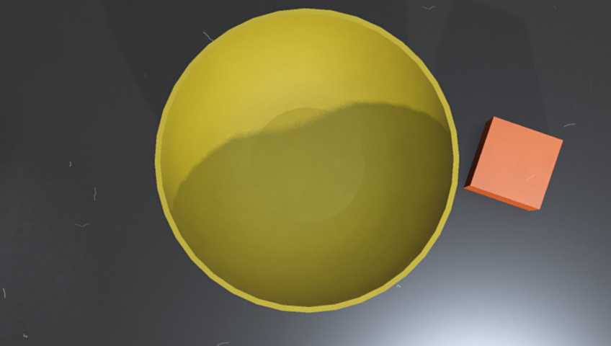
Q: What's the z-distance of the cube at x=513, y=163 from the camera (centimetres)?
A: Around 92.2 centimeters.
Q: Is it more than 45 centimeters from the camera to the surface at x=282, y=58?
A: Yes.
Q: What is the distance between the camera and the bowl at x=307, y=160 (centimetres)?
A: Around 96.0 centimeters.
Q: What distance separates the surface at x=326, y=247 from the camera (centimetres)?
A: Around 95.2 centimeters.
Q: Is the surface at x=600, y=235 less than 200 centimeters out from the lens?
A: Yes.
